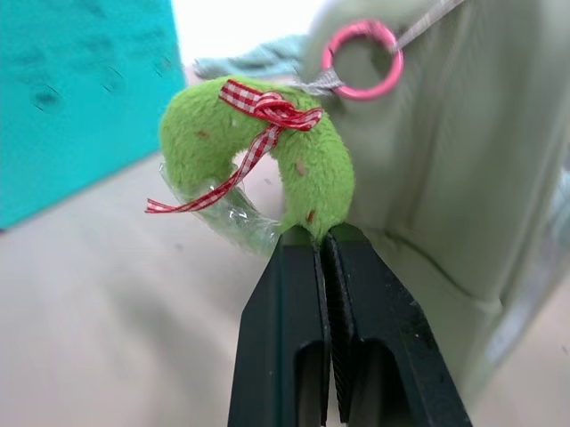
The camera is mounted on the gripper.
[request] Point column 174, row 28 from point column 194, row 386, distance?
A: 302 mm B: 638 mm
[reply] A: 302 mm
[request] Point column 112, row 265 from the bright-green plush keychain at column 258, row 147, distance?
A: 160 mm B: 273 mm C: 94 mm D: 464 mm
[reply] A: 160 mm
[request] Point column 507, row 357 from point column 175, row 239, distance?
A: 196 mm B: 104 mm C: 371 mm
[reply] A: 196 mm
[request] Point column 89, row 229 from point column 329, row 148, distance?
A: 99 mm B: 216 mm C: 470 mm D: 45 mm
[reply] B: 216 mm
